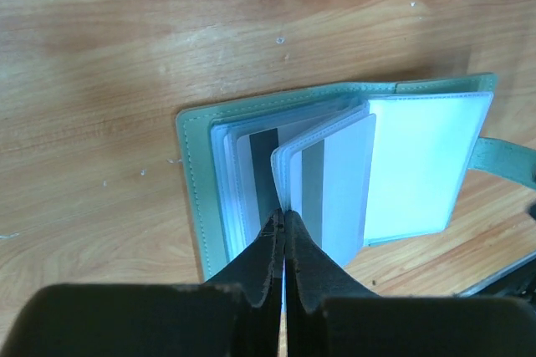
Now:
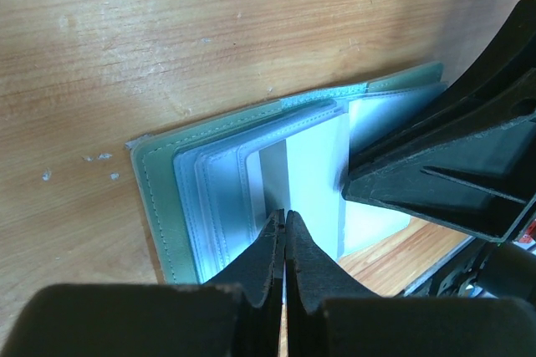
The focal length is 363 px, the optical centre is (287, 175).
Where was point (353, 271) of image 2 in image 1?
[388, 275]
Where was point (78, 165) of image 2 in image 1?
[164, 166]
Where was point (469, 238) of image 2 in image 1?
[525, 259]
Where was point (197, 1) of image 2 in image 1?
[255, 48]
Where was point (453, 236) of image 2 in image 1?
[504, 255]
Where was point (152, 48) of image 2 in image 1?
[220, 83]
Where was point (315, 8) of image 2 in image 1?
[352, 48]
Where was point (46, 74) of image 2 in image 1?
[149, 103]
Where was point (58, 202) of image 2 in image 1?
[149, 191]
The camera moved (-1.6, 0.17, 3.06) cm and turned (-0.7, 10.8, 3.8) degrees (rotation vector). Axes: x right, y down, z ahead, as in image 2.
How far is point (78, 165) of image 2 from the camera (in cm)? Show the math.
Same point in image 1: (164, 166)
Lens distortion: small
Without the rotation = (164, 166) rotated by (0.7, -10.8, -3.8) degrees = (81, 172)
Parallax in y = 172 - 165 = 7 px, too small to triangulate
Depth ≈ 10.4 cm
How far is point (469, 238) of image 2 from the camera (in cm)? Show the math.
Same point in image 1: (525, 259)
Lens distortion: small
Without the rotation = (525, 259) rotated by (0.7, -10.8, -3.8) degrees = (441, 234)
Parallax in x = 441 - 469 = -28 px
Pixels from centre = 441 - 287 = 154 px
Depth = (focal length · move right - pixels from centre · move ahead) / parallax = (363 · (-1.6) - 154 · 3.06) / (-28) = (-580.8 - 471.24) / (-28) = -1052.04 / (-28) = 37.6 cm
